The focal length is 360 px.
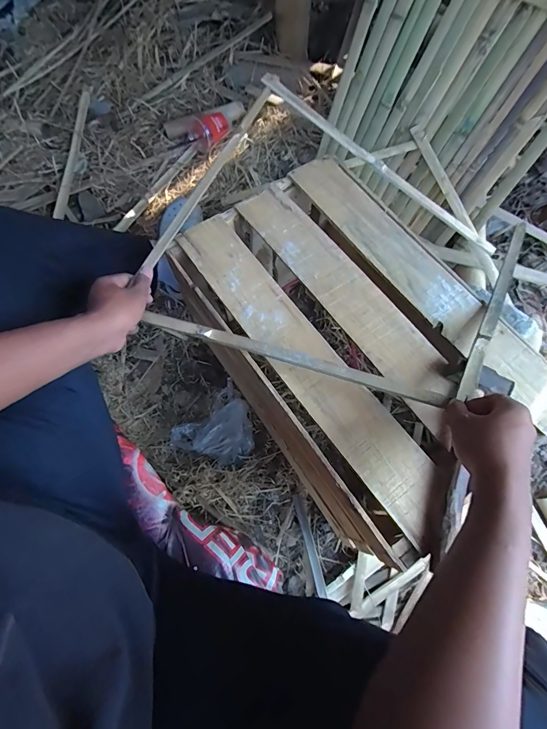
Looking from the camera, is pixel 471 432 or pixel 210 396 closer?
pixel 471 432

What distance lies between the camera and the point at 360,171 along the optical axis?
0.933m

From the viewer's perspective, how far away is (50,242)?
1.789ft

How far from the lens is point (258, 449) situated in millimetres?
809

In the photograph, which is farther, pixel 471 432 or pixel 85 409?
pixel 85 409

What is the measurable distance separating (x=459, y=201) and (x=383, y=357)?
54.5 cm

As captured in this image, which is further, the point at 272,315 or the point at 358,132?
the point at 358,132

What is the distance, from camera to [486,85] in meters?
0.728

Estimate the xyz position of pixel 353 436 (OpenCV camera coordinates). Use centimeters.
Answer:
(10.9, 9.9, 49.2)

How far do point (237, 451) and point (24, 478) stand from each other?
436 millimetres

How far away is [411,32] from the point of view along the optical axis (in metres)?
0.765

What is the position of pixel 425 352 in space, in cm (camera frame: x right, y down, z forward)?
(22.3, -1.8, 52.8)

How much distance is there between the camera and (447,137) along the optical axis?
0.802m

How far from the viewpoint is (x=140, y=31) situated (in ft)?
3.621

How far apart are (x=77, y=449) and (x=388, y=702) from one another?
407mm

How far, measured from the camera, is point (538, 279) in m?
0.888

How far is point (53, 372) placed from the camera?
0.418m

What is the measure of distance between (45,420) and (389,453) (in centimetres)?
43.3

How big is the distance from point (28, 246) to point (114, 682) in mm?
547

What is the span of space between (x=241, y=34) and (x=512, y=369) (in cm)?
116.3

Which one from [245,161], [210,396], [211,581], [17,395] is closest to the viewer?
[17,395]

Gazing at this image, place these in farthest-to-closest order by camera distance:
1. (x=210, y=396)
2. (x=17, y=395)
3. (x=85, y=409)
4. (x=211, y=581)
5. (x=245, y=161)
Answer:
(x=245, y=161), (x=210, y=396), (x=85, y=409), (x=211, y=581), (x=17, y=395)

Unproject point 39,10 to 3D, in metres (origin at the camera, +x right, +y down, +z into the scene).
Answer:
(-0.807, -1.218, 1.234)
